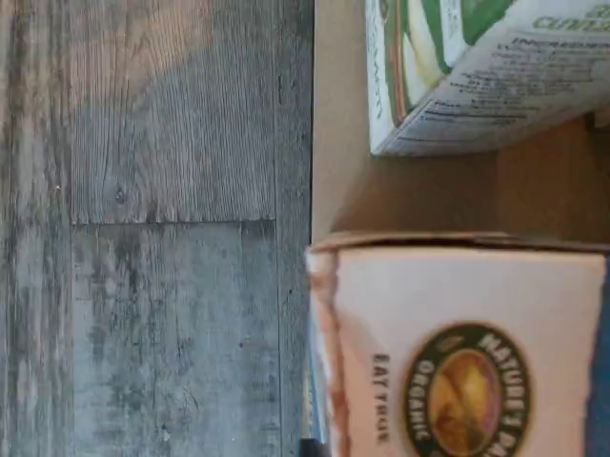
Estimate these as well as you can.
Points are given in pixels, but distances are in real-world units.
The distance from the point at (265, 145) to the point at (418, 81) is twenty-one centimetres.
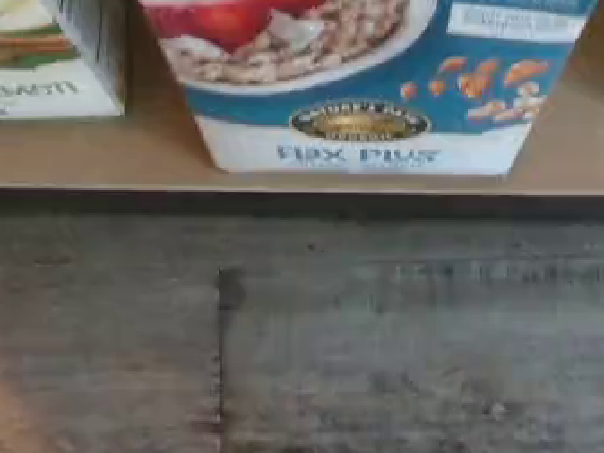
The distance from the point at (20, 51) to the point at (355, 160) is thirteen centimetres.
